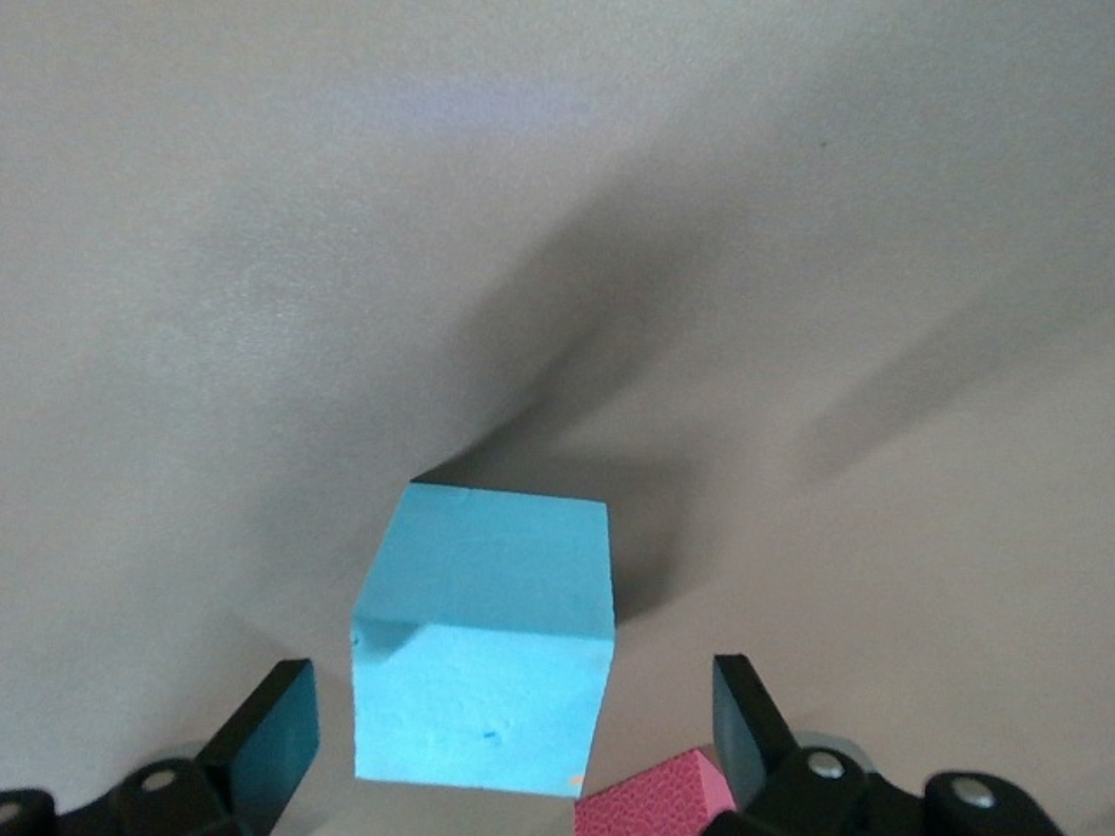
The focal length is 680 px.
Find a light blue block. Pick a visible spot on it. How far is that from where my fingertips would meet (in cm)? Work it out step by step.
Where the fingertips would meet: at (517, 666), depth ~ 16.4 cm
Light blue block: at (481, 617), depth ~ 16.0 cm
Forward = object depth - fingertip depth = 16.0 - 16.4 = -0.4 cm
Right of the fingertips ~ -0.8 cm
Down from the fingertips ~ -1.3 cm
Total distance = sqrt(forward**2 + right**2 + down**2) = sqrt((-0.4)**2 + (-0.8)**2 + (-1.3)**2) = 1.6 cm
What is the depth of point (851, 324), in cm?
18.0
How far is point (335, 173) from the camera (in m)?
0.166
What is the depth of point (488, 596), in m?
0.167
